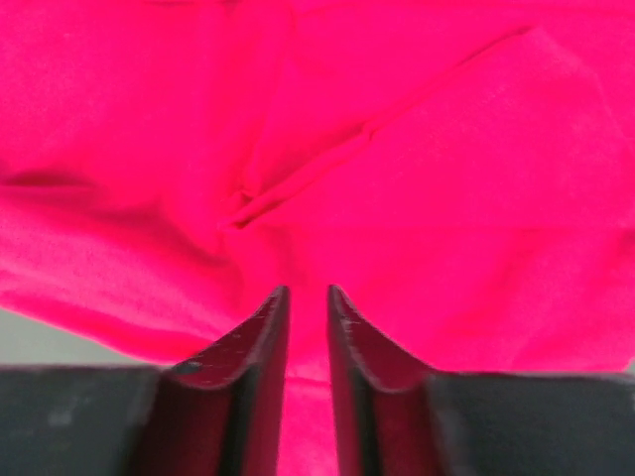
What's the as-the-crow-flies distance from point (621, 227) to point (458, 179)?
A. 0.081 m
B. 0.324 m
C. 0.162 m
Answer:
A
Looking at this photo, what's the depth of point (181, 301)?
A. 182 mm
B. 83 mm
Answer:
A
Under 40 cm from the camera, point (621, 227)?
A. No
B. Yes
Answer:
B
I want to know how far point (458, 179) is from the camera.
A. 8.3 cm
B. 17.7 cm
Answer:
B
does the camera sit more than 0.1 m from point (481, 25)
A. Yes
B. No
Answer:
A
